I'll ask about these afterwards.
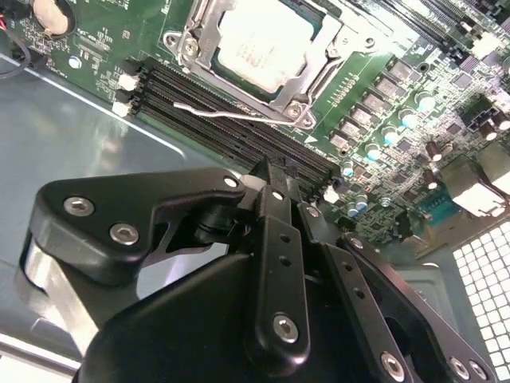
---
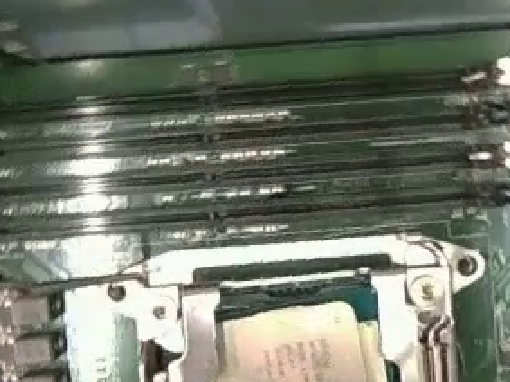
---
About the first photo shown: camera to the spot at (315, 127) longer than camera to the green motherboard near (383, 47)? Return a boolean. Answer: True
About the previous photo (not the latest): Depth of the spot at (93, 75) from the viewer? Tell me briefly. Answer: Estimated at 8.1 inches.
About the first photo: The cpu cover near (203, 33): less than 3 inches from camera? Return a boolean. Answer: False
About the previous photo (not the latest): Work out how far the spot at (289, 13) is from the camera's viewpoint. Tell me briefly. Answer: The camera is 6.1 inches from the spot at (289, 13).
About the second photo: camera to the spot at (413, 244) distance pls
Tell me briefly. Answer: I'd estimate 7.4 inches.
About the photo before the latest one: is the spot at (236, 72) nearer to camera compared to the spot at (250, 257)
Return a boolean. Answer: False
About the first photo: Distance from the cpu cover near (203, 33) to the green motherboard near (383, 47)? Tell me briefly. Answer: Best guess: 3.7 inches.
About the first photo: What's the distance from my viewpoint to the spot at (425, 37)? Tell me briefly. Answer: The spot at (425, 37) sits about 6.1 inches away.
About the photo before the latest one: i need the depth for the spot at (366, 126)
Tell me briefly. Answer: That's 7.6 inches.
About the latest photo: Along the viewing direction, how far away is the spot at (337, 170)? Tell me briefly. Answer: Around 7.5 inches.
